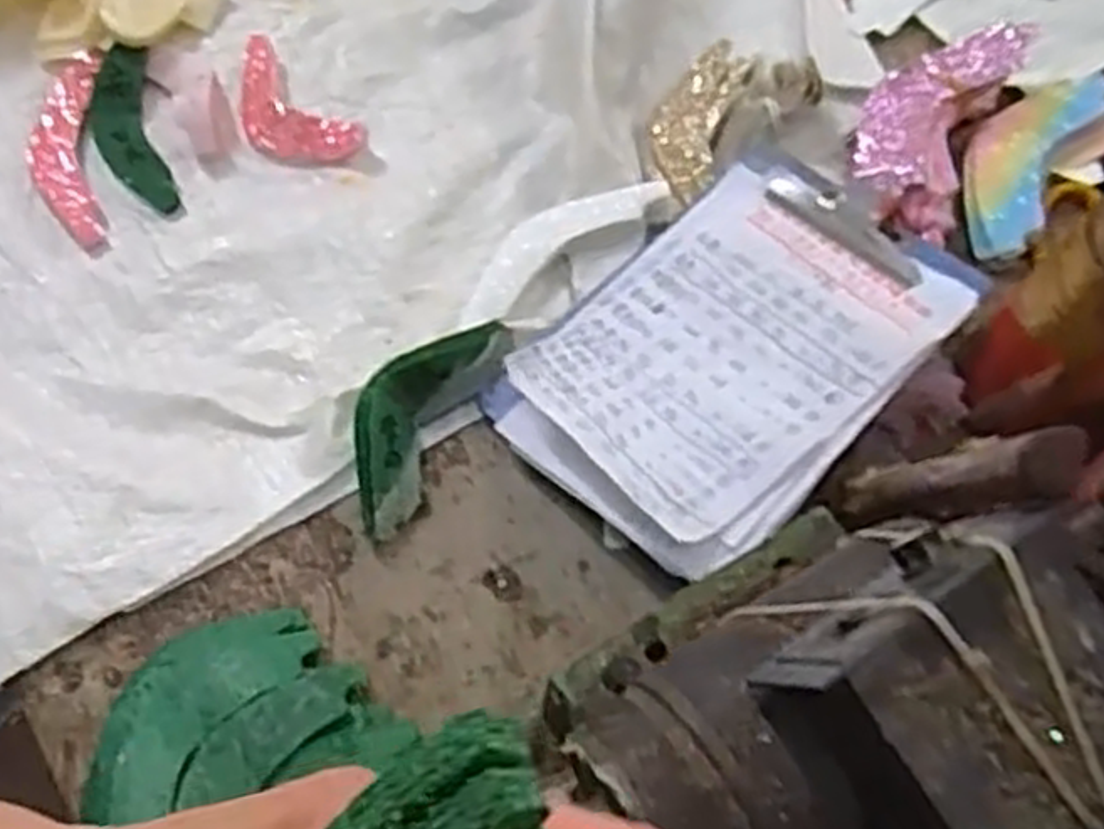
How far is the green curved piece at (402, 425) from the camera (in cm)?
61.5
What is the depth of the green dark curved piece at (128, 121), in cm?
70.7
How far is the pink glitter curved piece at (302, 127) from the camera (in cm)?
70.0
